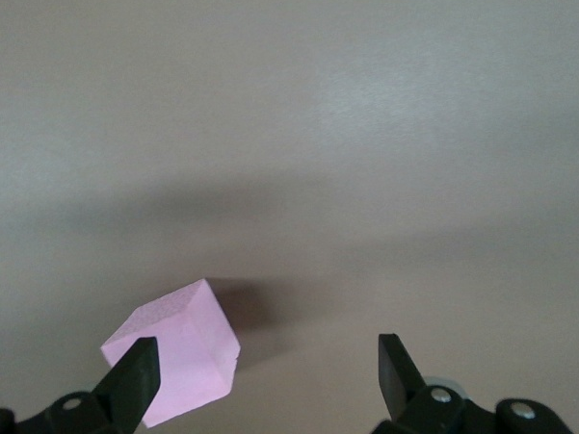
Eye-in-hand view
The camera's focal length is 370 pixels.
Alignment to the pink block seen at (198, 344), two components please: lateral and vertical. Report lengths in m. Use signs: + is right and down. -0.048, 0.035
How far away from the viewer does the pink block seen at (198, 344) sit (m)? 0.231
